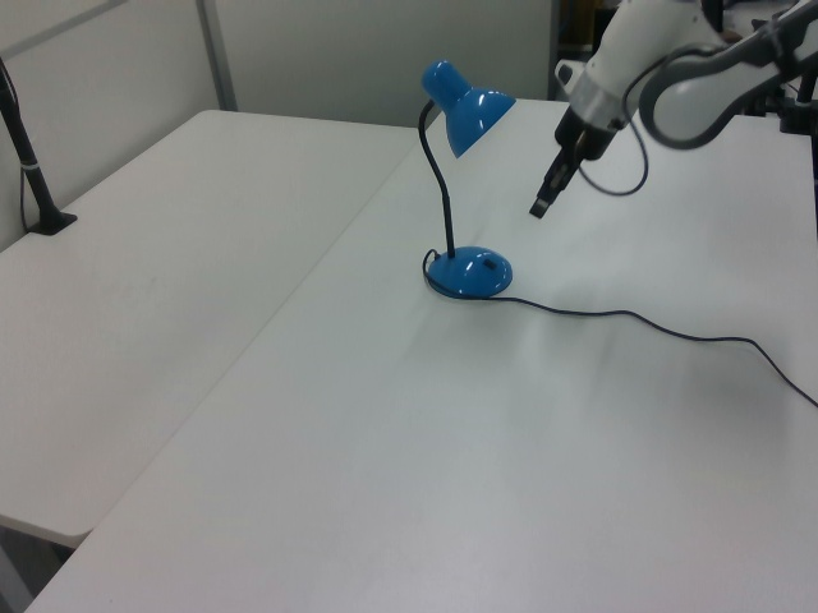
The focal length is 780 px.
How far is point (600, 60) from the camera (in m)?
0.986
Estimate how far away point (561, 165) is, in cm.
107.6
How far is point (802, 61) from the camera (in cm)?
82.6
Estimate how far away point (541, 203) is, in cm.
114.9
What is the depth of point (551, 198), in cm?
111.0
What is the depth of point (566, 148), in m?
1.061
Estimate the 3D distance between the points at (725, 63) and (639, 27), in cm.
12.7
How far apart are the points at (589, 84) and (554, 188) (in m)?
0.147
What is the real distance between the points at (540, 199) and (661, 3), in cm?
32.4
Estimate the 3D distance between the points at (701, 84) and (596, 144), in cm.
20.0
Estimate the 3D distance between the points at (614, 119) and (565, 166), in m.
0.095
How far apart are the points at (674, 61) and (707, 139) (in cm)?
9.8
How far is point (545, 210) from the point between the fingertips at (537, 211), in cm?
1.7
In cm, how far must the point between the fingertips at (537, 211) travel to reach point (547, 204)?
2.5
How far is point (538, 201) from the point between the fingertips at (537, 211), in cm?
3.0
